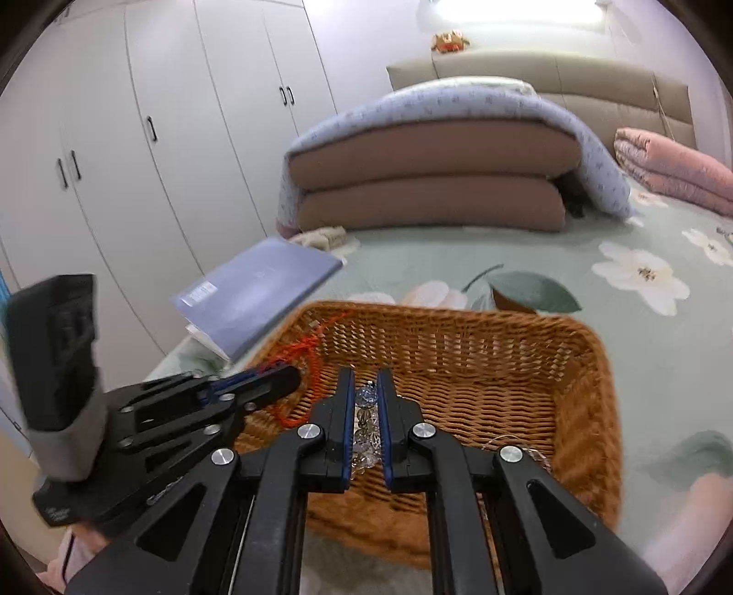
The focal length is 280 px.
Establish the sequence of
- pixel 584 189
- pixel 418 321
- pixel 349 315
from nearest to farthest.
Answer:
pixel 418 321
pixel 349 315
pixel 584 189

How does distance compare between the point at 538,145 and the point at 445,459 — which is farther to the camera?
the point at 538,145

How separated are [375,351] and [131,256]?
3.479ft

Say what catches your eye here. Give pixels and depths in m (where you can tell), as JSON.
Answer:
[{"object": "pale blue blanket", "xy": [458, 110], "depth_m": 0.405}, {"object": "wicker basket", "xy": [591, 366], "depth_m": 0.151}, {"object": "crystal bead bracelet", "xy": [365, 398]}, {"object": "floral green bedspread", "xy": [651, 348]}]

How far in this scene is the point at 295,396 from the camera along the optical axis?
25.4 cm

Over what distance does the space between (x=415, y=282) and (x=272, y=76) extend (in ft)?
5.243

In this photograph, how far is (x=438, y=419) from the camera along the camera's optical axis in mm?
204

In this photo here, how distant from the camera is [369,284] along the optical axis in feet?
1.402

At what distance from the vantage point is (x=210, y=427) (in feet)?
0.318

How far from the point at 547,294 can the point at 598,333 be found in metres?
0.091

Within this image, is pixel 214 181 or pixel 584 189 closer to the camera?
pixel 584 189

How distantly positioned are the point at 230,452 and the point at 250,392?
66mm

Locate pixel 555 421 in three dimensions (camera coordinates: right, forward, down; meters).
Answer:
(0.149, 0.170, 0.091)

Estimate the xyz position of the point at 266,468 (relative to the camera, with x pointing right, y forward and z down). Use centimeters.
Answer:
(-2.6, 6.3, 4.3)

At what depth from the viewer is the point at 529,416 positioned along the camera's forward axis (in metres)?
0.182

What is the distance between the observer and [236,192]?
1.166 m

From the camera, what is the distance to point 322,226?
0.647 m

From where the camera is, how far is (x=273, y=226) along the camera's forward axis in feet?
4.571
